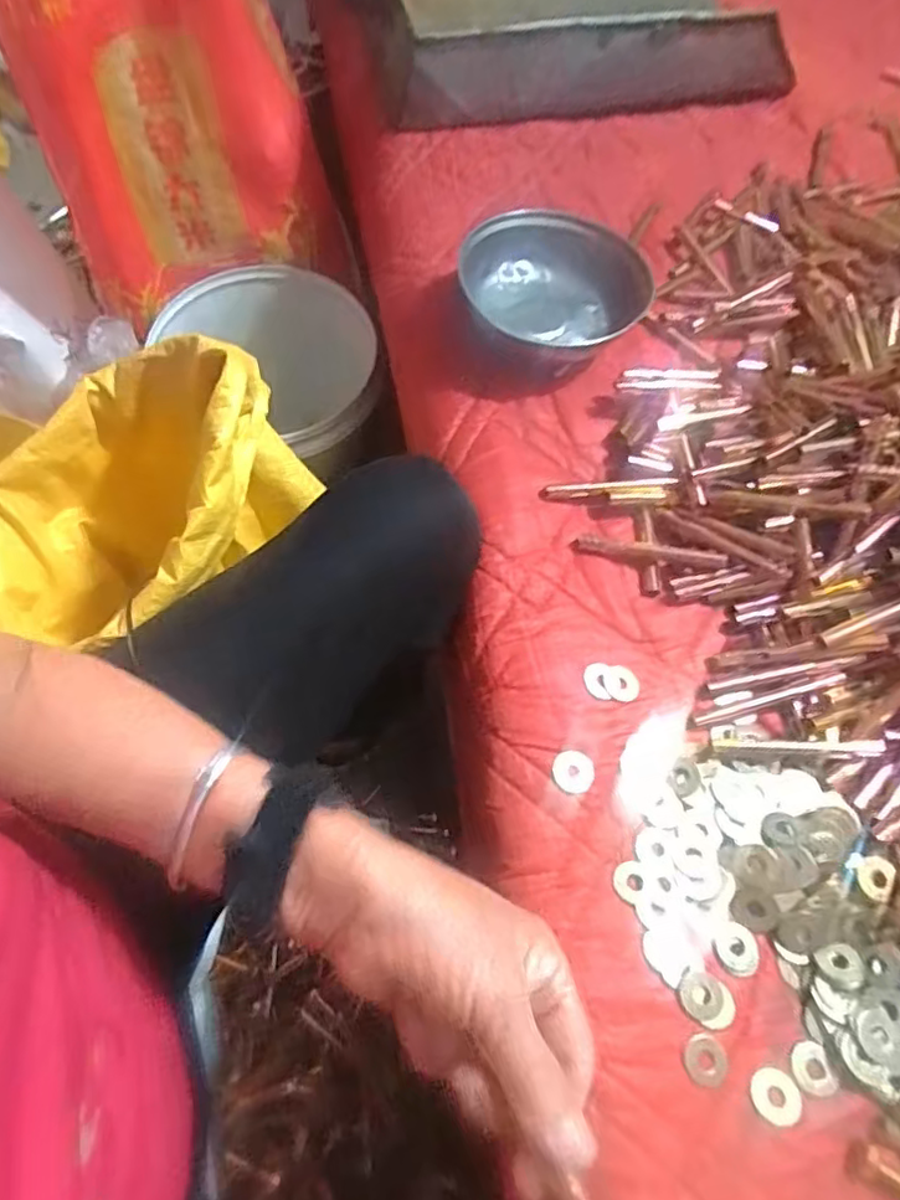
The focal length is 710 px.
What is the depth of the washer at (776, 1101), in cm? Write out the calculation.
Edge pixels: (776, 1067), (776, 1127)
True span ~ 2.9 cm
Span in the image = 1127 - 1067 = 60 px
Distance from the camera = focal length * true span / span in the image = 710 * 2.9 / 60 = 34.3 cm
